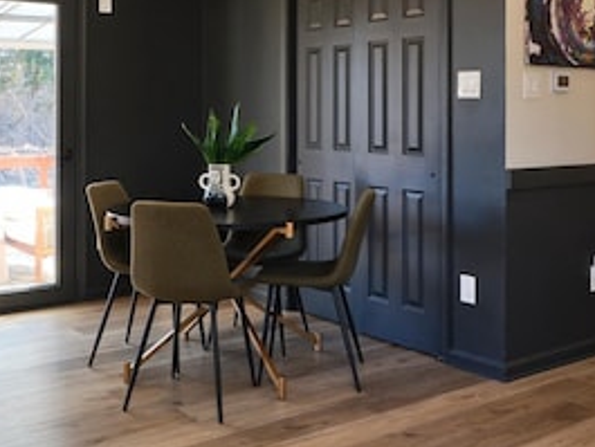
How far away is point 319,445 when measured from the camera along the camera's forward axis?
10.2 ft

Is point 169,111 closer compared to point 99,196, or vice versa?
point 99,196

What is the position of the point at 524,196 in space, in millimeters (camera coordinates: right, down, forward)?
(1026, -121, 4025)

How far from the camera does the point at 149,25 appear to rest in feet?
18.8

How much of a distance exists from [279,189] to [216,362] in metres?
1.42

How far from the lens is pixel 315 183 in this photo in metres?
5.09

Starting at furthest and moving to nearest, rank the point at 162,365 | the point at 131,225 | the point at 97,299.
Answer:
1. the point at 97,299
2. the point at 162,365
3. the point at 131,225

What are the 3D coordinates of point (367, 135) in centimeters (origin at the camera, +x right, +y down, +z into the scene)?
(37, -46, 469)

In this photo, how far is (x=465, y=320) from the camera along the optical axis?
4.18 meters

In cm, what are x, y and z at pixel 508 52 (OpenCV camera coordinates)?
(93, -75, 392)

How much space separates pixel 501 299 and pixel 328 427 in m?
1.13

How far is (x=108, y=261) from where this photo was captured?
160 inches

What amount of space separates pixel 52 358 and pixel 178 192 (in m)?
1.85

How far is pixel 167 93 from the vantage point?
584cm

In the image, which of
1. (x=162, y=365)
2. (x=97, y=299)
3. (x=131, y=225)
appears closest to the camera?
(x=131, y=225)

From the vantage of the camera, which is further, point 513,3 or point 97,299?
point 97,299

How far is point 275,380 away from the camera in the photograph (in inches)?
144

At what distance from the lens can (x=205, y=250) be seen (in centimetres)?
334

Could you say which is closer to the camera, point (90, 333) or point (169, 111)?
point (90, 333)

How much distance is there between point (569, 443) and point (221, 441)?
1.24 m

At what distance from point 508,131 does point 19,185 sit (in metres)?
2.94

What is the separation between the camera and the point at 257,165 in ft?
18.0

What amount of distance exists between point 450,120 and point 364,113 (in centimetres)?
64
